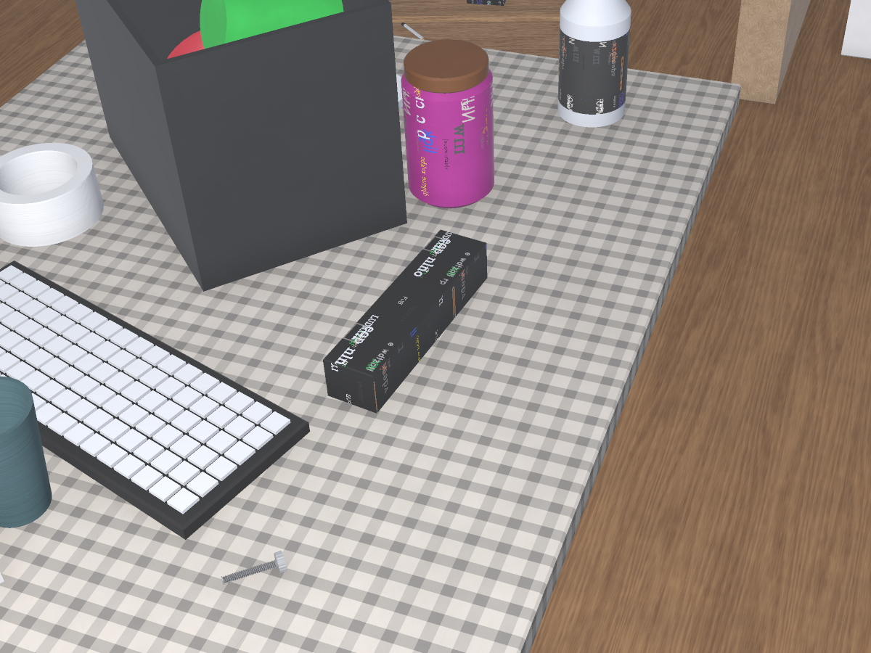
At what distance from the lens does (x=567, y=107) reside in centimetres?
124.8

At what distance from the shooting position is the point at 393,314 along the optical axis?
38.22 inches

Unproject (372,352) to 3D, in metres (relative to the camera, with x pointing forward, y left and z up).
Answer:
(0.937, 0.048, -0.020)

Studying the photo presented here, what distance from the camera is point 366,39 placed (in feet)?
3.283

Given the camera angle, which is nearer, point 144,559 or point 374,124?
point 144,559

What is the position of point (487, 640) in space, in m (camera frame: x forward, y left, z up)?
(0.780, -0.033, -0.201)

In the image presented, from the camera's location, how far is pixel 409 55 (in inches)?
43.06

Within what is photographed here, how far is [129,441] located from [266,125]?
28.3 centimetres

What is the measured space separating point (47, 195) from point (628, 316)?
1.755 feet

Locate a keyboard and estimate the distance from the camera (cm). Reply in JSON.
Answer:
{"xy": [136, 405], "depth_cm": 93.7}

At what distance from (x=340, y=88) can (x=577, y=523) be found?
41.0 centimetres

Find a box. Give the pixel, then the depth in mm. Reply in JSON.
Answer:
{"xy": [405, 321], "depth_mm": 963}

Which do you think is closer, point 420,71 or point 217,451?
point 217,451

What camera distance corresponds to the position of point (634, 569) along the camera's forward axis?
181.8 cm

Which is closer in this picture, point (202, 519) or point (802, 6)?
point (202, 519)

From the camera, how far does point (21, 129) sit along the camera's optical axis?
129.6 centimetres

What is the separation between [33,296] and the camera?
1050 millimetres

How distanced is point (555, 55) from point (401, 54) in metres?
1.697

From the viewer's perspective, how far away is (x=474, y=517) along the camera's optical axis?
858mm
